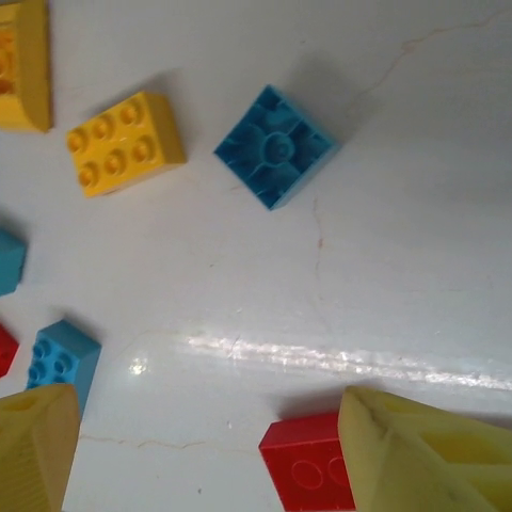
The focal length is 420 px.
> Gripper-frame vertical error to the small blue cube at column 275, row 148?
1.5 inches up.
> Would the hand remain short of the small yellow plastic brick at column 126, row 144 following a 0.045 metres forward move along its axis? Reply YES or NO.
YES.
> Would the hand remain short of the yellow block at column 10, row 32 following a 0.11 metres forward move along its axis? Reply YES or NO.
YES.
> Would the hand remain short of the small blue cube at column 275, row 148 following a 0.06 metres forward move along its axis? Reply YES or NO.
YES.
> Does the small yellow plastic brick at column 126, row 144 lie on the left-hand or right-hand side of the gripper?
Left.
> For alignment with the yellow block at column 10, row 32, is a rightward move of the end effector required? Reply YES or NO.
NO.
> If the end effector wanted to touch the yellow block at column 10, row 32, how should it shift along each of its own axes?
3.7 inches to the left, 3.1 inches up and 6.0 inches forward.
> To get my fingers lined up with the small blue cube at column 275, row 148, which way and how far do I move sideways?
1.0 inches to the right.
